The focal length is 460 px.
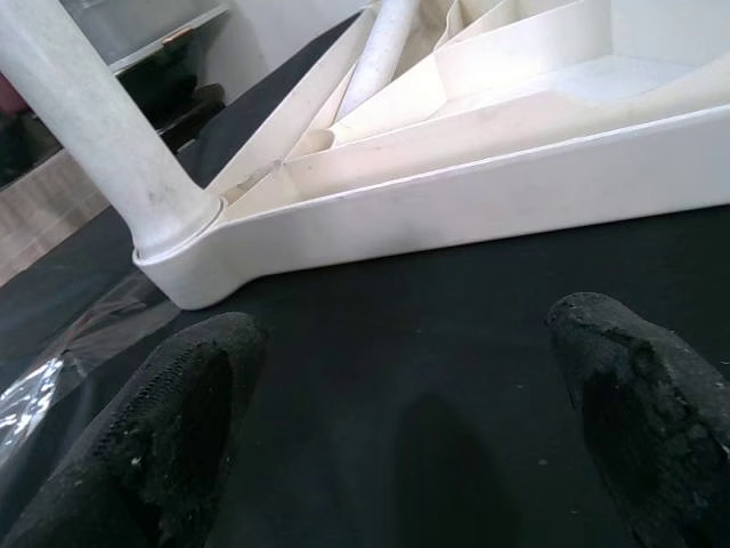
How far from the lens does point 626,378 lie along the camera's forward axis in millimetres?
72

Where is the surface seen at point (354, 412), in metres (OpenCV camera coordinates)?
(-0.004, 0.049, 0.157)

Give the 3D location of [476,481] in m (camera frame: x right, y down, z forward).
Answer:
(0.030, 0.057, 0.124)

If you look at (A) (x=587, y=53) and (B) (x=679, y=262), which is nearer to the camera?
(B) (x=679, y=262)

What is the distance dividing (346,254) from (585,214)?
0.103m

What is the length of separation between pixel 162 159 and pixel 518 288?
6.81 inches

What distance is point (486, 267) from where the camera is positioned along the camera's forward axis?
184 mm

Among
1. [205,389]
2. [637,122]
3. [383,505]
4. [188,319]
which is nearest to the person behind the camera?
[205,389]

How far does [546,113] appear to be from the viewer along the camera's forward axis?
0.619 feet

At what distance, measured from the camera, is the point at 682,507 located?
0.203ft

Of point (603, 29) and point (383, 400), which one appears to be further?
point (603, 29)

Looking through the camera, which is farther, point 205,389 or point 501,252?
point 501,252

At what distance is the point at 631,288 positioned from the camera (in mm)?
151

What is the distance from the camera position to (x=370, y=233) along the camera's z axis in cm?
20.9

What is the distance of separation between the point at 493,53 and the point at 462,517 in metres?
0.281

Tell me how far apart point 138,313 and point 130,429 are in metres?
0.237

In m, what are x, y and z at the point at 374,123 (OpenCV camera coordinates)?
(0.005, -0.088, 0.281)

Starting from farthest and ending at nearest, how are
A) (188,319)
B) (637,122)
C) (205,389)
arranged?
1. (188,319)
2. (637,122)
3. (205,389)

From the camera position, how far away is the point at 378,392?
160 millimetres

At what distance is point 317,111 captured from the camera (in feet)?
1.046

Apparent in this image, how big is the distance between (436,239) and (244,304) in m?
0.101

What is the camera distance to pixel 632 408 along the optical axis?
0.233 ft

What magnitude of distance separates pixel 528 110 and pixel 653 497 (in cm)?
16.1
